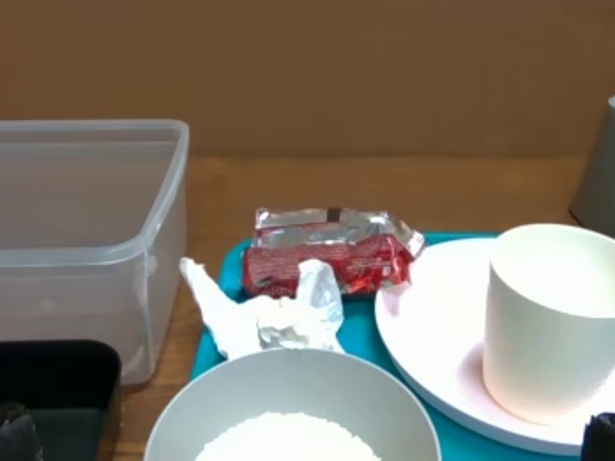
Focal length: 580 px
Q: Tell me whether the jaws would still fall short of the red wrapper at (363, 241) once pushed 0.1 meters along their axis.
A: Yes.
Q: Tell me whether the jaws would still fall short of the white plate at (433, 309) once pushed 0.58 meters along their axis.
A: No.
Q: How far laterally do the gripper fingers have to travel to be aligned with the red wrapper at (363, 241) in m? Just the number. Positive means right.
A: 0.034
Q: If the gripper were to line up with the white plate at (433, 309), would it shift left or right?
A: right
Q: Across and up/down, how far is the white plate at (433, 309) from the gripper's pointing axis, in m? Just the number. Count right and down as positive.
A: 0.080, 0.138
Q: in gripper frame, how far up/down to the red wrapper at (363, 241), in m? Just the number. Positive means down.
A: 0.095
